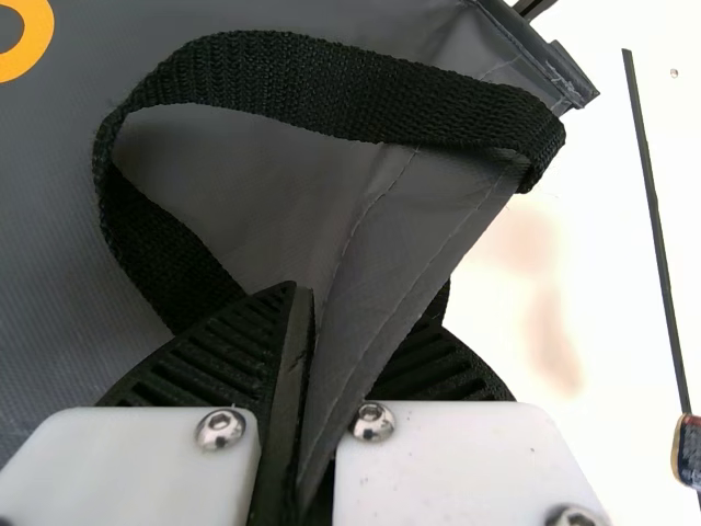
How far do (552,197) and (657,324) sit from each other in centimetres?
19.8

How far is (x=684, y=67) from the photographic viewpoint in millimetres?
551

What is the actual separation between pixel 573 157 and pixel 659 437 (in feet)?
1.041

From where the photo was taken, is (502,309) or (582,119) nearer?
(502,309)

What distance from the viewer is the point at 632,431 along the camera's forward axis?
444mm

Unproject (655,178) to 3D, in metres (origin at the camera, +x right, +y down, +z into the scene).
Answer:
(0.363, -0.093, 0.503)

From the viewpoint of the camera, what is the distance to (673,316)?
485mm

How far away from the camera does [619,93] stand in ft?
1.631

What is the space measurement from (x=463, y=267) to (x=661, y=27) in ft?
1.482

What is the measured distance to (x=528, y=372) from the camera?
399 millimetres

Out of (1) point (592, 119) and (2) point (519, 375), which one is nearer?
(2) point (519, 375)

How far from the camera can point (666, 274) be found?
0.489 metres

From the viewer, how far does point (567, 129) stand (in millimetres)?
456

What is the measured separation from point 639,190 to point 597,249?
0.347 ft

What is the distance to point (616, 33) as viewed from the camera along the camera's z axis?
20.00 inches

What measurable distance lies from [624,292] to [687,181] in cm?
18.8

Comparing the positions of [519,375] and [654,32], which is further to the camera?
[654,32]

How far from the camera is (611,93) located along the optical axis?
49.2cm

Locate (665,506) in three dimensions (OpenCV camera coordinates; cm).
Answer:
(33.4, 26.5, 45.0)

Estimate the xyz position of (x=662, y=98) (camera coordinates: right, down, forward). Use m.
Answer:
(0.389, -0.197, 0.528)

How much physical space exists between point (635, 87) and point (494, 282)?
0.332 metres
